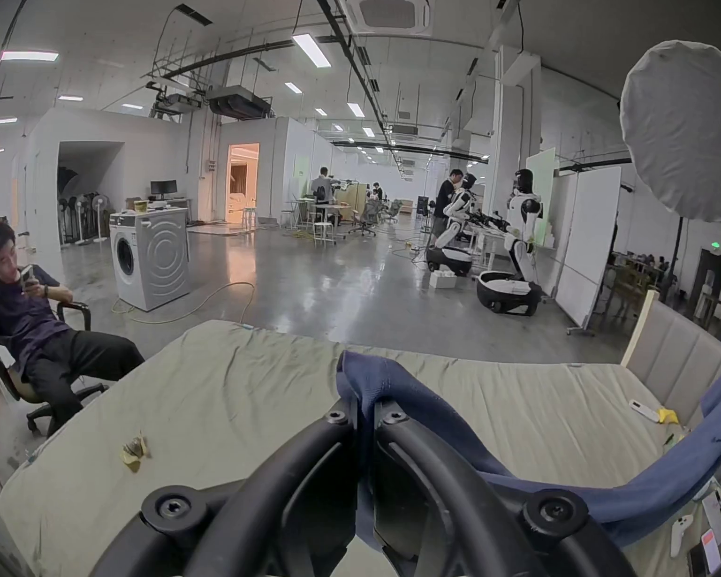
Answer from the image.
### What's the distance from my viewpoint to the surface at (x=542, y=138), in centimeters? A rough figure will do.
roughly 475cm

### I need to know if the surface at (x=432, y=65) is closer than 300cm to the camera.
no

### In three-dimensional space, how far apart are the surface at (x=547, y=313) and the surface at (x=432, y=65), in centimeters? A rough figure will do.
roughly 612cm

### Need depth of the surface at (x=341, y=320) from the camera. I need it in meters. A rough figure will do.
roughly 2.30m

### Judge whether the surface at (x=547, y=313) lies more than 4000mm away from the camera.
no

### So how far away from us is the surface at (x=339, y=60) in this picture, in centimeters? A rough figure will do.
roughly 453cm

